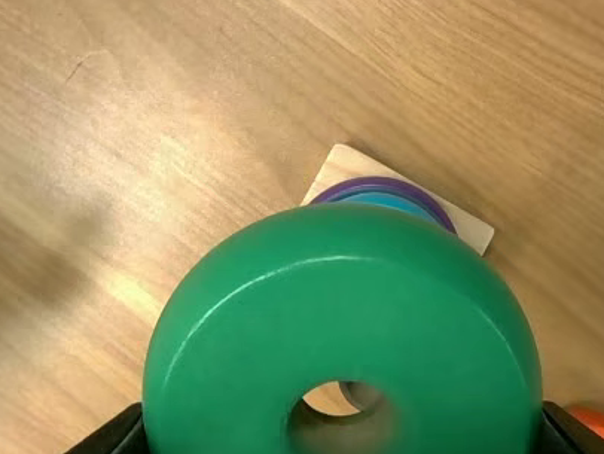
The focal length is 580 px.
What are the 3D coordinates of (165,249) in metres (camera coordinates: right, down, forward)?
(-0.067, 0.011, 0.293)

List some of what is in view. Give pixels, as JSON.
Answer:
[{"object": "orange ring", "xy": [603, 424]}]

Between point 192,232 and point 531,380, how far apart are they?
0.226m

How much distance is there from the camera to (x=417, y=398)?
0.281 ft

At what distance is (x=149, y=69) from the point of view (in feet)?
0.944

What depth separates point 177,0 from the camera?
284 millimetres

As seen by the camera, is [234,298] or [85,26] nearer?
[234,298]

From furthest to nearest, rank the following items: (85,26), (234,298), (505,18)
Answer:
1. (85,26)
2. (505,18)
3. (234,298)

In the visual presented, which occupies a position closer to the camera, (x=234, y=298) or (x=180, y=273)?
(x=234, y=298)

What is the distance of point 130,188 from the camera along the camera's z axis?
29.3 cm

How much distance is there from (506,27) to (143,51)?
0.176 meters

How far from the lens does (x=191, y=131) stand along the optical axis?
0.944 ft

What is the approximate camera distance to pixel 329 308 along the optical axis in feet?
0.267

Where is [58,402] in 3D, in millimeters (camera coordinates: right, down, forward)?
(-124, 90, 304)

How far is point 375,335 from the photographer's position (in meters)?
0.083

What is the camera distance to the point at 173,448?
0.293 ft

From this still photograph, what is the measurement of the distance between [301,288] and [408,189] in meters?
0.165

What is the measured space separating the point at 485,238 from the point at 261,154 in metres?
0.114
